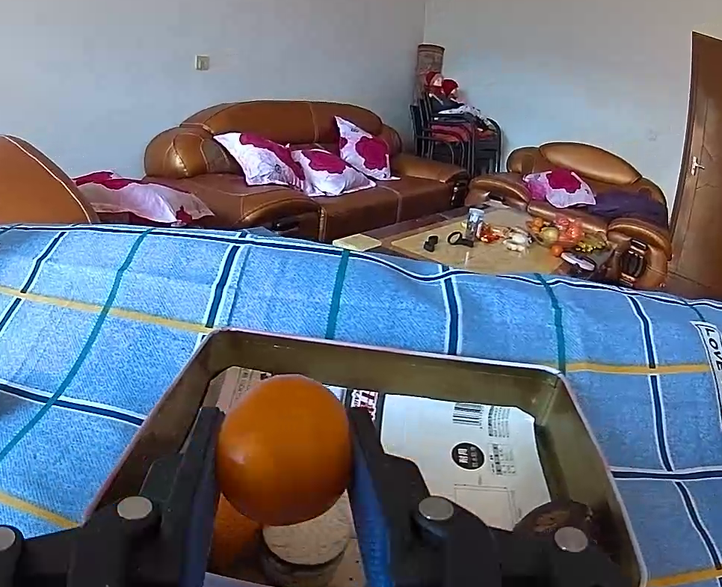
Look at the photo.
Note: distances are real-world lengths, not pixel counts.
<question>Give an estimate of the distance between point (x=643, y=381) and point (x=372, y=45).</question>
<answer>roughly 3.9 m</answer>
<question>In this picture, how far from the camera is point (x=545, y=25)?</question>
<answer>It's roughly 3.4 m from the lens.</answer>
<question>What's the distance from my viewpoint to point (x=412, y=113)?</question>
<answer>The camera is 3.9 m from point (x=412, y=113).</answer>
